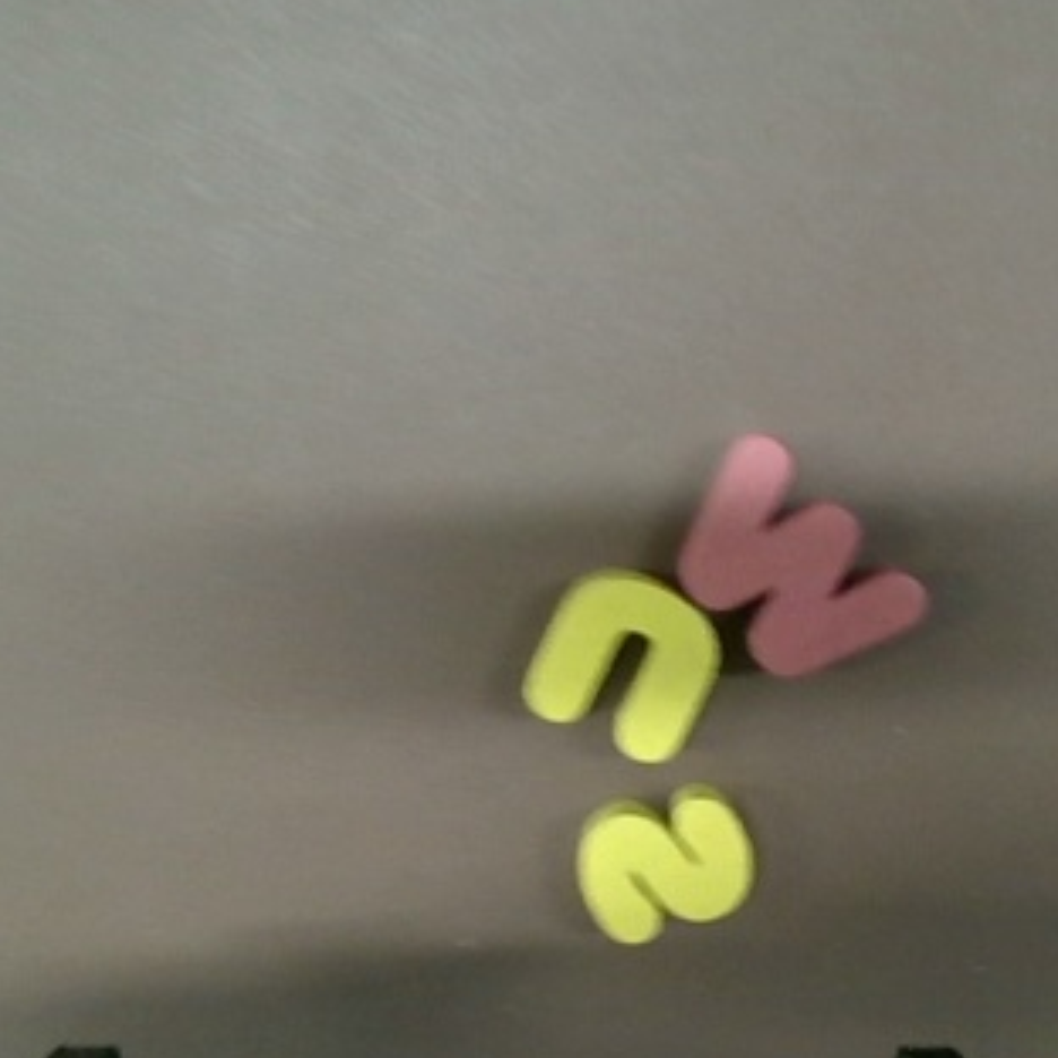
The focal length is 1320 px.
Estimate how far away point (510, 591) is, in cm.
19.4
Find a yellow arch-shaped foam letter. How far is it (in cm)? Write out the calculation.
Pixel: (618, 605)
Edges: (547, 626), (708, 698)
Size in the image = √((708 - 547)² + (698 - 626)²) = 176 px
Real size ≈ 2.5 cm
Depth = focal length × real size / size in the image = 1320 × 2.5 / 176 = 18.8 cm
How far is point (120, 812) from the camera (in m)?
0.20
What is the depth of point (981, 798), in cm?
20.0
